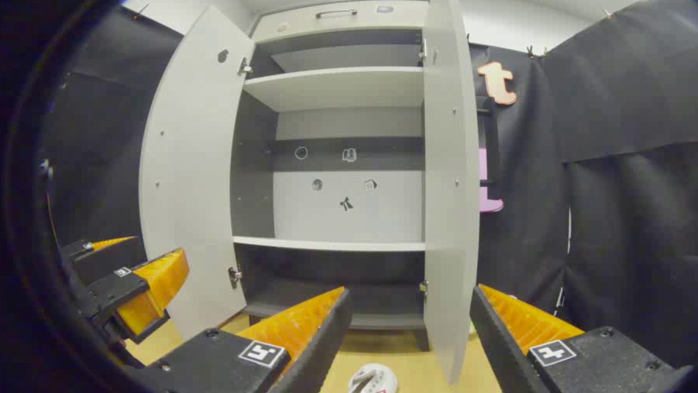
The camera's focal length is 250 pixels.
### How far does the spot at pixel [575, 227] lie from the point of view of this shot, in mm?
I'd say 793 mm.

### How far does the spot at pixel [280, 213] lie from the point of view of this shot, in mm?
I'd say 837 mm.

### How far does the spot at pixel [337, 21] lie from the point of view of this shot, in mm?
I'd say 522 mm.

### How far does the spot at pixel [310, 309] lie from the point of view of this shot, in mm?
I'd say 121 mm.

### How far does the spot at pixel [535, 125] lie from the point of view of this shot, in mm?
I'd say 886 mm.

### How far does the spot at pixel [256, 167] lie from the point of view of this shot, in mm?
I'd say 713 mm.

